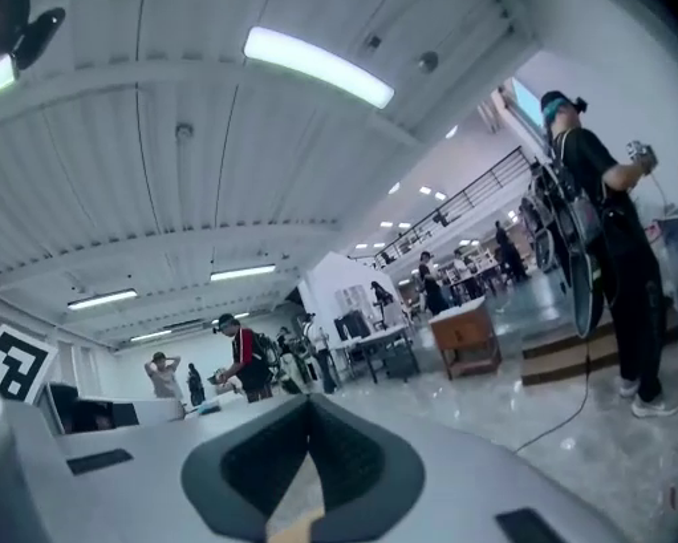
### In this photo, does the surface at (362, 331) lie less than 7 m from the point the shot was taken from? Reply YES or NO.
YES

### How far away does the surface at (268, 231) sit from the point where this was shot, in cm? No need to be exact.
Approximately 258 cm.

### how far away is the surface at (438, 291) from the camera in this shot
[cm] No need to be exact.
Approximately 306 cm.

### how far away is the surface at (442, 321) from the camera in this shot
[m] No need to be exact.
I'd say 1.98 m.

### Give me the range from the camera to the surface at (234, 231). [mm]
2296 mm.

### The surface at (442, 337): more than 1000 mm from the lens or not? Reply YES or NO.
YES

